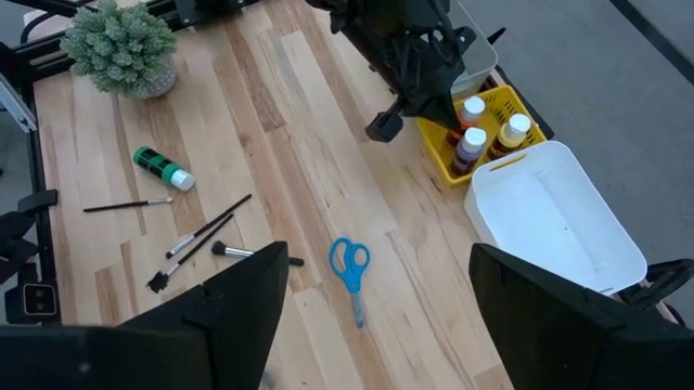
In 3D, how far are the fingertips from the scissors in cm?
39.1 cm
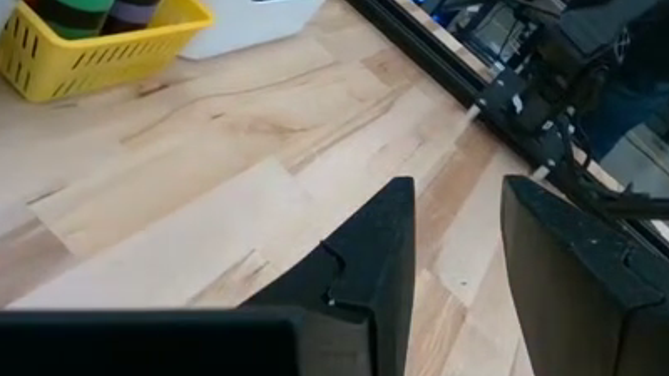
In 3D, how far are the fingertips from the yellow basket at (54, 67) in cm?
25.1 cm
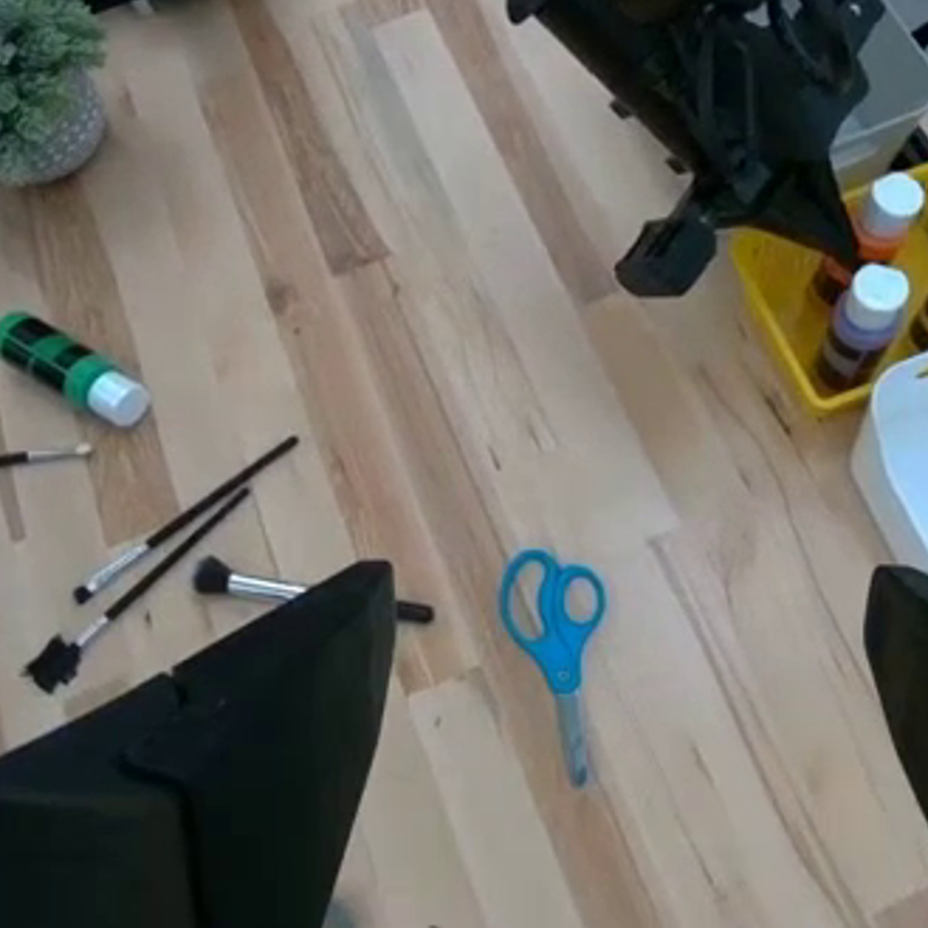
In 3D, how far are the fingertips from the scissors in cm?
39.1 cm
